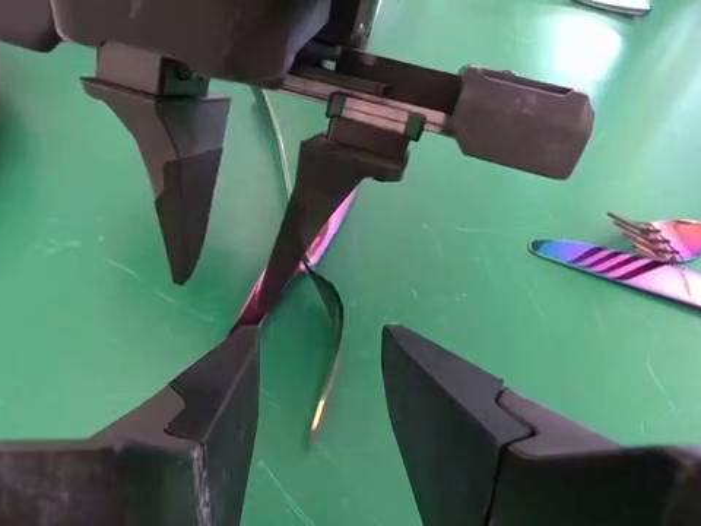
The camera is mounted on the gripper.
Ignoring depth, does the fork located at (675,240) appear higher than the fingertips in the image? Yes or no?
yes
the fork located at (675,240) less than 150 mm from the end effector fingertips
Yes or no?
no
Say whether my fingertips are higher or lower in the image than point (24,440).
higher
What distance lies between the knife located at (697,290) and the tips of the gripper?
around 203 mm
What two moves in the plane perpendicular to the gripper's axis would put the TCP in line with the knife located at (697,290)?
right 176 mm, down 26 mm
